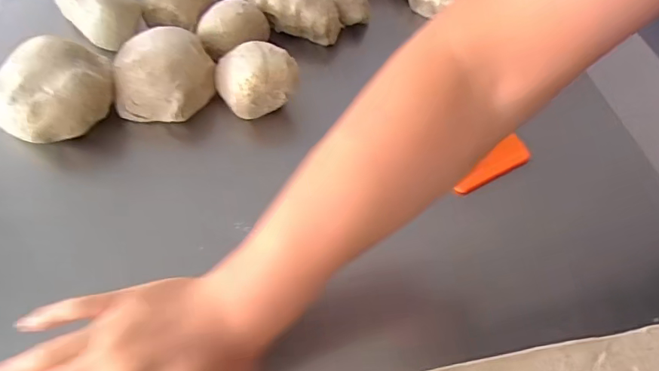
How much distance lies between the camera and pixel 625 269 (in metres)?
0.568

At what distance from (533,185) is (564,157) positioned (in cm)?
4.7

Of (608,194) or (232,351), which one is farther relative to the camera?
(608,194)

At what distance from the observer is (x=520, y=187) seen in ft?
1.950

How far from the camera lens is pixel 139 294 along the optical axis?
1.179 feet

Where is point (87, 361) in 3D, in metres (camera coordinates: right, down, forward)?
(-0.163, 0.119, 0.331)

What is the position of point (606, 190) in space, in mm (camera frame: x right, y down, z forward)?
(327, 6, 575)

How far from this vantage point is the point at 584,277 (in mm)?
585

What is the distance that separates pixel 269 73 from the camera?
51.7 centimetres

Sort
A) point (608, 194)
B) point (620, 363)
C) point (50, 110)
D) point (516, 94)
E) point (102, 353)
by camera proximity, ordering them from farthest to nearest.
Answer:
point (608, 194)
point (50, 110)
point (620, 363)
point (102, 353)
point (516, 94)

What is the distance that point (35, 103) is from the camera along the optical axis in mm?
476

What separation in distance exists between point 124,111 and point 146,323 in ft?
0.899

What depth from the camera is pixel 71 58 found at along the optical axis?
500 mm

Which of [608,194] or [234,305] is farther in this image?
[608,194]

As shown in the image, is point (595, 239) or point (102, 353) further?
point (595, 239)

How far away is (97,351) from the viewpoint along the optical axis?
1.090 ft

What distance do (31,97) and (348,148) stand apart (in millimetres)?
348

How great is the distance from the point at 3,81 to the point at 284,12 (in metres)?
0.317

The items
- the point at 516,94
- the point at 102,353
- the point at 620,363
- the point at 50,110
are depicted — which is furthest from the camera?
the point at 50,110

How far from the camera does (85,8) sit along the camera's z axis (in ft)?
1.879

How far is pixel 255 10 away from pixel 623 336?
52.4 cm

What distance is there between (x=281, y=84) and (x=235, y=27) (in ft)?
0.387

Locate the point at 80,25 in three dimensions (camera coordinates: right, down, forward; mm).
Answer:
(-301, -194, 591)
